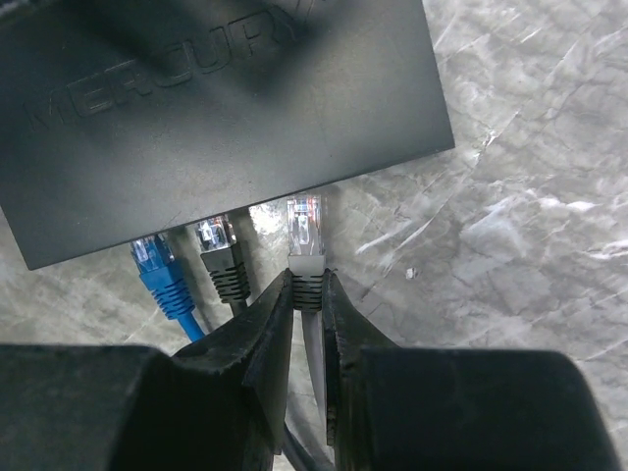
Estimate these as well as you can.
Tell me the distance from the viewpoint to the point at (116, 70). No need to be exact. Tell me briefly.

12 centimeters, roughly.

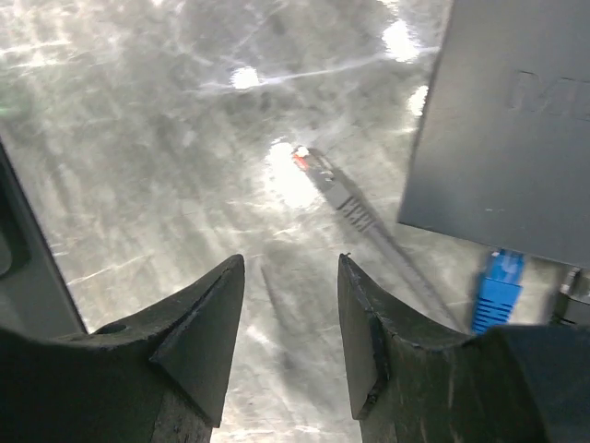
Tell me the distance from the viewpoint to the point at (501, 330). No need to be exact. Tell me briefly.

3 centimeters, roughly.

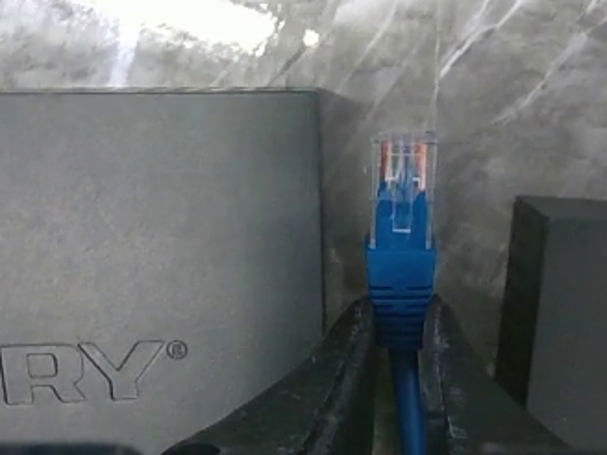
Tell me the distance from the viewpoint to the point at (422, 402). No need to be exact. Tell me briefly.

9 centimeters, roughly.

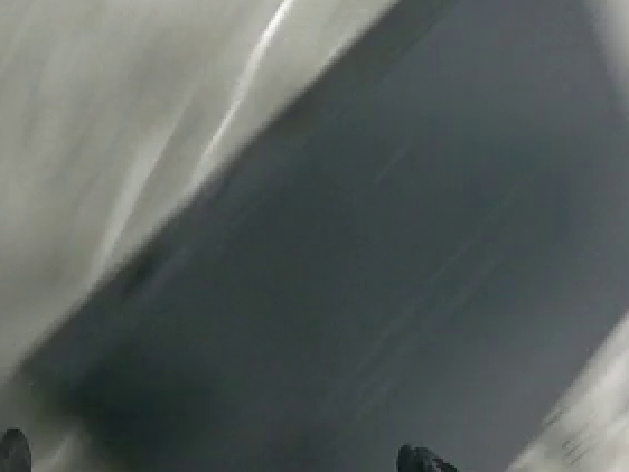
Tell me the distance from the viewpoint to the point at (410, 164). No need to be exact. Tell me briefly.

19 centimeters, roughly.

